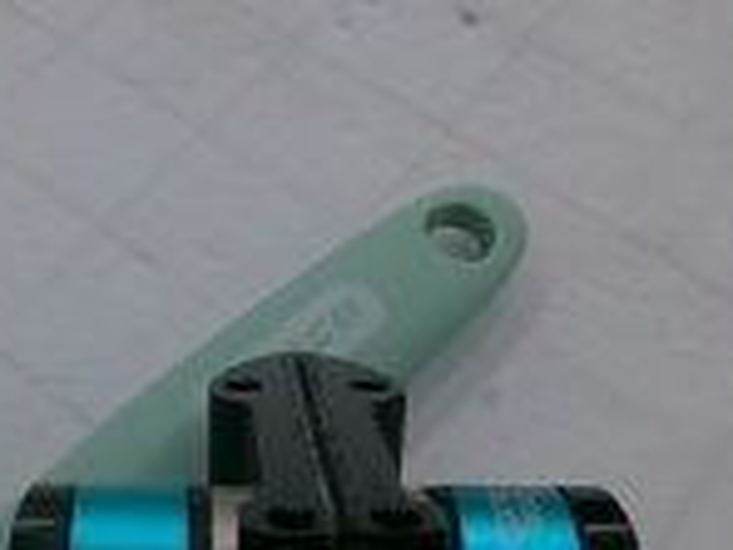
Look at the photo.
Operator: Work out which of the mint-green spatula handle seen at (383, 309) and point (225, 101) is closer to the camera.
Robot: mint-green spatula handle seen at (383, 309)
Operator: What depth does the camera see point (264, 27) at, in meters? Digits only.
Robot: 0.149
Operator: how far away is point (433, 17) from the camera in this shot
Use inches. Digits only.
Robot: 6.0
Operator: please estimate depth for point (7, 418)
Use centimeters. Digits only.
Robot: 11.2
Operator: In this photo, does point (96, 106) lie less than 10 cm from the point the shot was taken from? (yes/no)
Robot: No.
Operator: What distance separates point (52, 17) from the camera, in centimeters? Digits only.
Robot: 14.5
